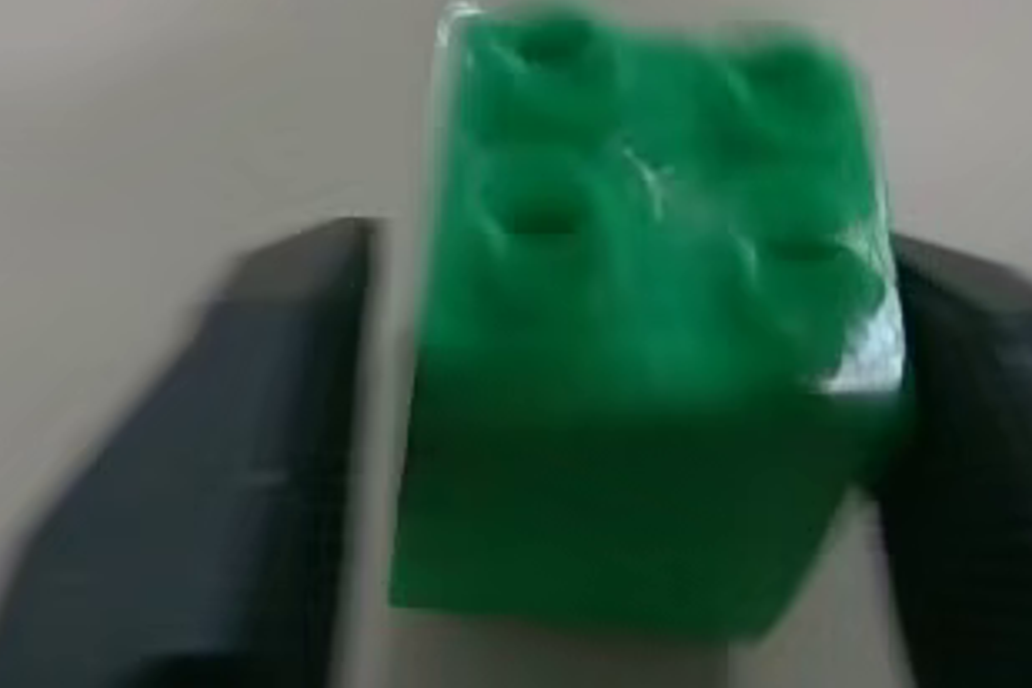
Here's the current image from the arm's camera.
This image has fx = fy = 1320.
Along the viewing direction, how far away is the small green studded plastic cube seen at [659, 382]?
About 8.4cm.
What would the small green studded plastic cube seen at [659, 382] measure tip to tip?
About 4.5cm.
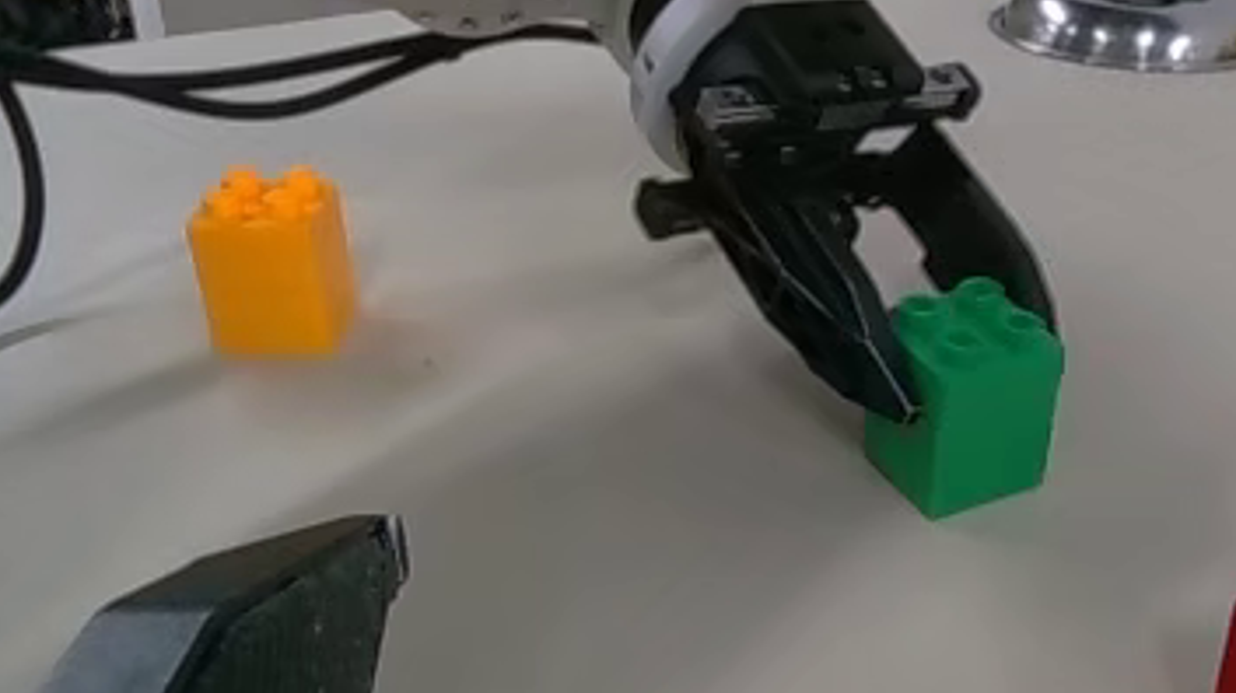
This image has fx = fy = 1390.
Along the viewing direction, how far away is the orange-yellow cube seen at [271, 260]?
About 35.0cm.
